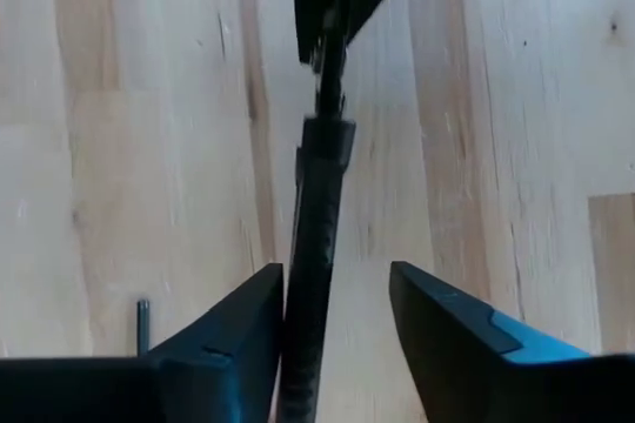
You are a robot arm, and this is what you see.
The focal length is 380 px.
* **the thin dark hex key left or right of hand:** Left
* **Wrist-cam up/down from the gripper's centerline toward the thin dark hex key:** Down
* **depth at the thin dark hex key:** 0.188 metres
